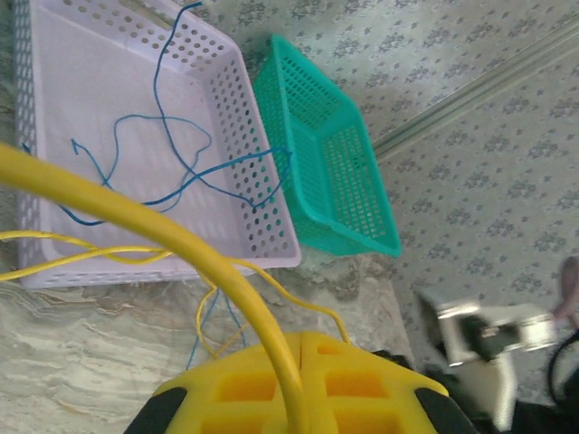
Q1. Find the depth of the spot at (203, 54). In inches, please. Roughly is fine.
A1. 19

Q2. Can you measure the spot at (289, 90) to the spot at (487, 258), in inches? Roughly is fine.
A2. 20

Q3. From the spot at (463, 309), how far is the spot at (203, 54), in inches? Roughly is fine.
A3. 18

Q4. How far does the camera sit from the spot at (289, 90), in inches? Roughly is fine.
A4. 26

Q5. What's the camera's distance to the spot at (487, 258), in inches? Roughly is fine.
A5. 28

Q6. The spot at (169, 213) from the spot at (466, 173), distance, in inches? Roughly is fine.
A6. 26

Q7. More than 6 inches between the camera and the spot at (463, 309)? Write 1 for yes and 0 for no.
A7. 1

